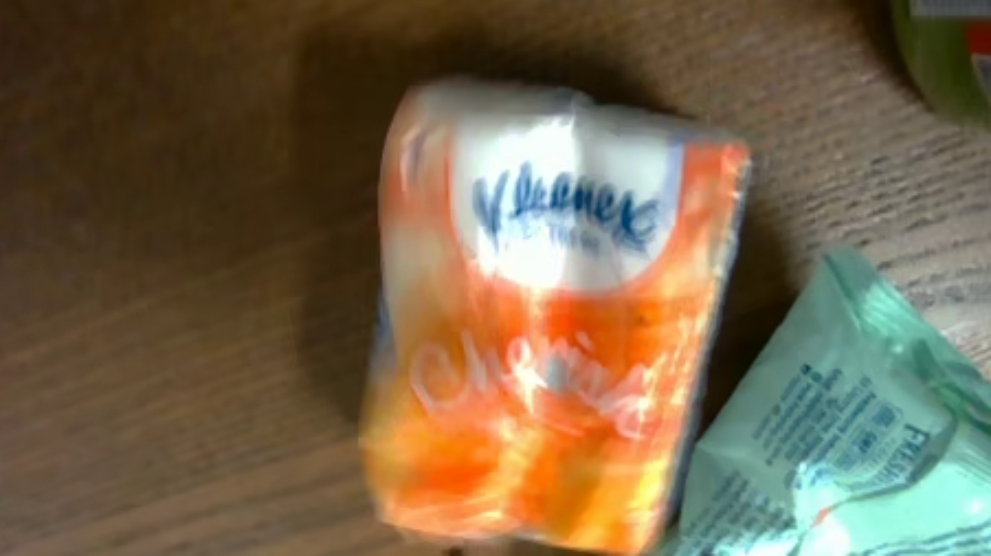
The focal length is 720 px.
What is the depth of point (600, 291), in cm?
9.7
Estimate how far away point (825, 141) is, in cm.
13.1
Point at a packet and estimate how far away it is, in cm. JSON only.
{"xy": [561, 198], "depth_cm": 9.2}
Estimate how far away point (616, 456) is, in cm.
10.8
